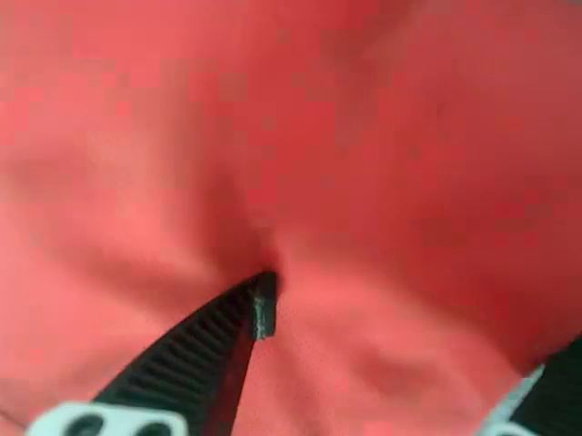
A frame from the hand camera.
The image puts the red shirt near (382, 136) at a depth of 10.7 cm.
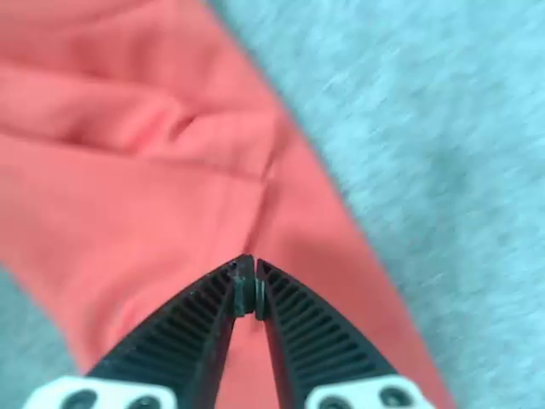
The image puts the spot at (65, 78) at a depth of 13.8 cm.
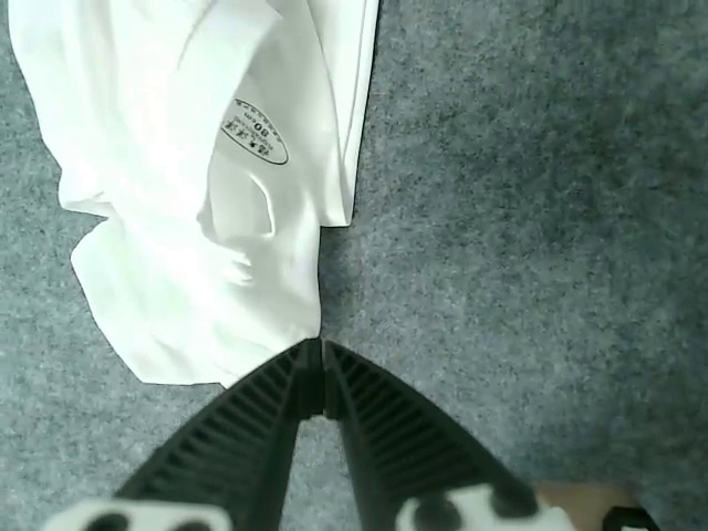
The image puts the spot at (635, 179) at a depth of 19.3 cm.
